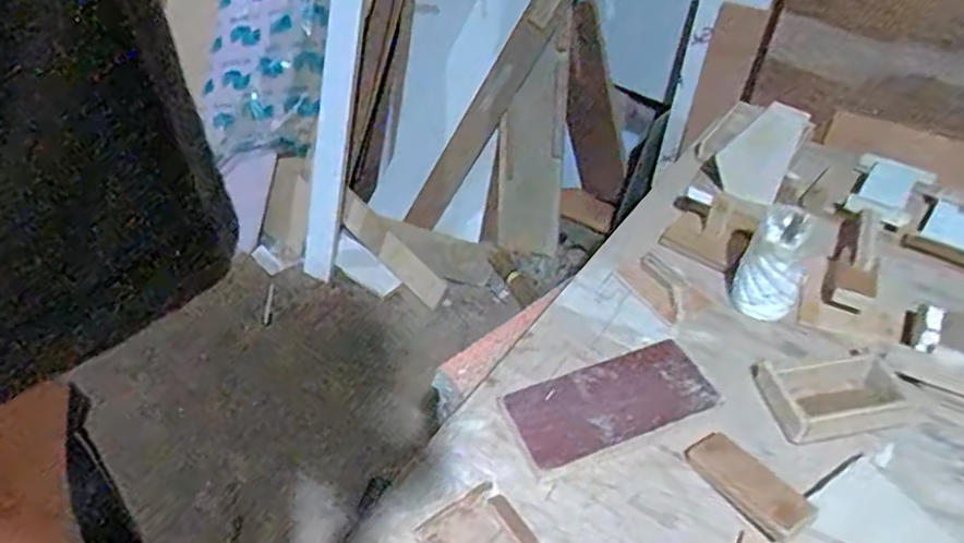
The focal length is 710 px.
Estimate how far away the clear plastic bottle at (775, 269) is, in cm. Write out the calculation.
Edge pixels: (796, 206), (754, 319)
True span ~ 12.7 cm
Span in the image = sqrt((796 - 754)**2 + (319 - 206)**2) = 121 px
Depth = focal length * true span / span in the image = 710 * 12.7 / 121 = 74.5 cm
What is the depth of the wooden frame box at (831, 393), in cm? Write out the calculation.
Edge pixels: (765, 406), (905, 397)
True span ~ 13.4 cm
Span in the image = sqrt((905 - 765)**2 + (406 - 397)**2) = 140 px
Depth = focal length * true span / span in the image = 710 * 13.4 / 140 = 68.0 cm
